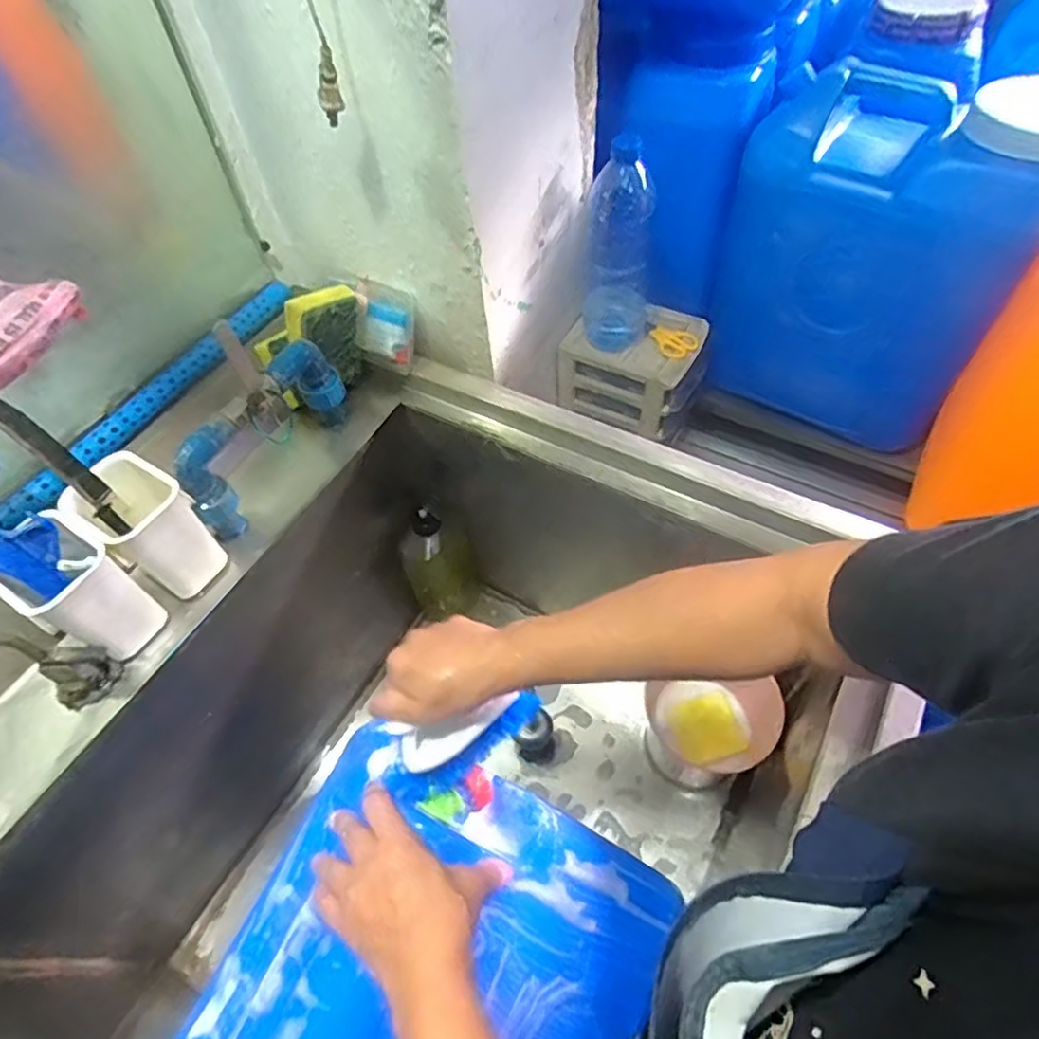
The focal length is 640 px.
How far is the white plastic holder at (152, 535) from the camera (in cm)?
57.9
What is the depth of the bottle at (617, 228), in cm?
77.9
